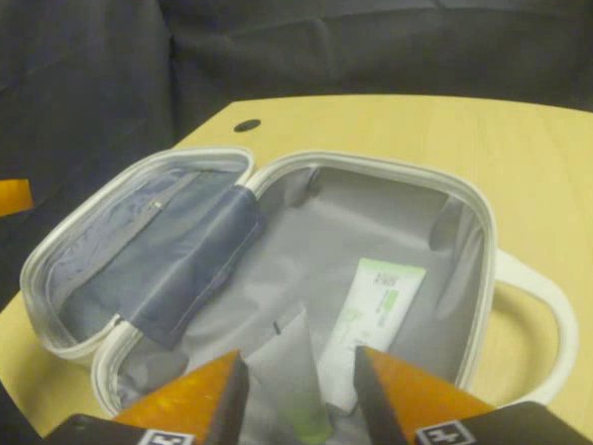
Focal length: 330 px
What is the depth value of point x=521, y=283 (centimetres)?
That's 17.2 cm.
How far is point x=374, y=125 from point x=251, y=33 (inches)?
That's roughly 19.3 in.
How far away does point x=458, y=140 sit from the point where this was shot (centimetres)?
It's roughly 38.4 cm from the lens.
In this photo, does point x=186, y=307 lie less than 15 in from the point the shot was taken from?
Yes.
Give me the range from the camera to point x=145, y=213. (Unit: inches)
I'd estimate 12.8 in.
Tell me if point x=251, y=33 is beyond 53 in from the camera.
No.
